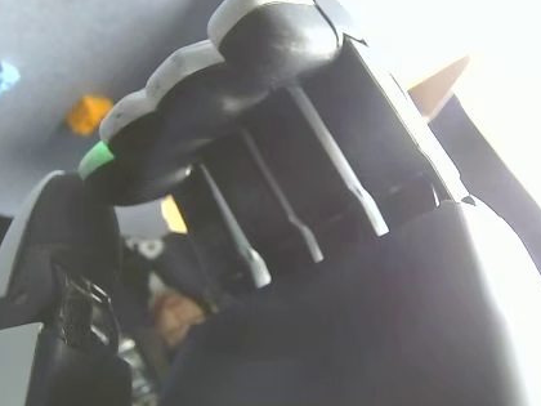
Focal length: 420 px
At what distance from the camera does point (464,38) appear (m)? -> Estimated at 0.312 m.
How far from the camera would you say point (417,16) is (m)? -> Maybe 0.317 m.
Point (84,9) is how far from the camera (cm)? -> That's 31.0 cm.
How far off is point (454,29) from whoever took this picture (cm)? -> The camera is 31.3 cm from point (454,29).
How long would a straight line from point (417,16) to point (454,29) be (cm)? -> roughly 2.8 cm
